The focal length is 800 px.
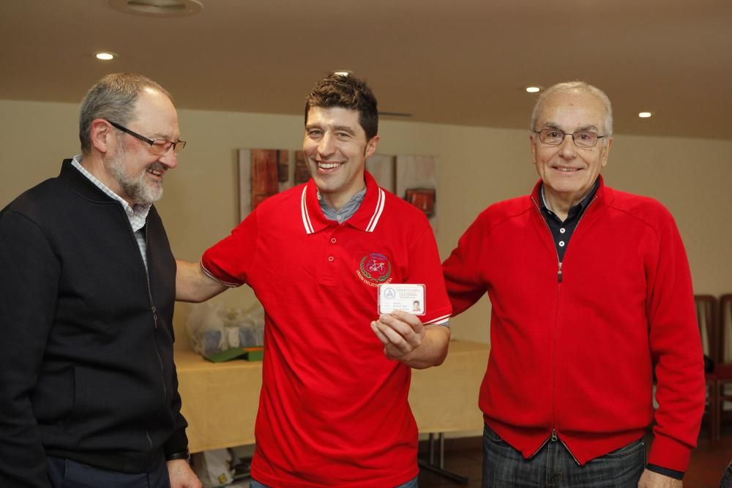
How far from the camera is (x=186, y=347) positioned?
535cm

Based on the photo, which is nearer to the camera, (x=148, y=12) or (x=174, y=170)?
(x=148, y=12)

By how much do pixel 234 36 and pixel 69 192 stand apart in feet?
5.96

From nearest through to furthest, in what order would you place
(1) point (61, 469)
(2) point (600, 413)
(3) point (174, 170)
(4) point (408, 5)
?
1. (1) point (61, 469)
2. (2) point (600, 413)
3. (4) point (408, 5)
4. (3) point (174, 170)

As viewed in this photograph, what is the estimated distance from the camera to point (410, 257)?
2.16 m

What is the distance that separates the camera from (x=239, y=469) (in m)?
5.55

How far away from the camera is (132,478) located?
1896mm

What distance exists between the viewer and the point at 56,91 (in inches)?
191

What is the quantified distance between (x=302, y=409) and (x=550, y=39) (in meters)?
2.24

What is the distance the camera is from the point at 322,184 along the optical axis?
84.3 inches

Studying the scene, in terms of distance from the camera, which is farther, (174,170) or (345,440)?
(174,170)

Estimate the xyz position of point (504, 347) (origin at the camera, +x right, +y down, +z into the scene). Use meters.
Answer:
(0.38, 0.29, 2.22)

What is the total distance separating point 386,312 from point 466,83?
2981 mm

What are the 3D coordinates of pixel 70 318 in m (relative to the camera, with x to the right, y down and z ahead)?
(-0.65, 0.17, 1.78)

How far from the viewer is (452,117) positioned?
5.98 metres

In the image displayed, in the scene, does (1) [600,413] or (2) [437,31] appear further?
(2) [437,31]

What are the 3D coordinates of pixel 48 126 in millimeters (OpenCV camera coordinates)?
(-2077, -767, 5266)

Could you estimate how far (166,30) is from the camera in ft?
11.1

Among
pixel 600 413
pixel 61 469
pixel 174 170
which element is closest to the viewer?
pixel 61 469

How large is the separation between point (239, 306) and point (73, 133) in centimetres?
163

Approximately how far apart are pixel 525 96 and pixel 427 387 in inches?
76.2

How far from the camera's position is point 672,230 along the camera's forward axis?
214 centimetres

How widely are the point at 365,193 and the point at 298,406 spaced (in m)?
0.61
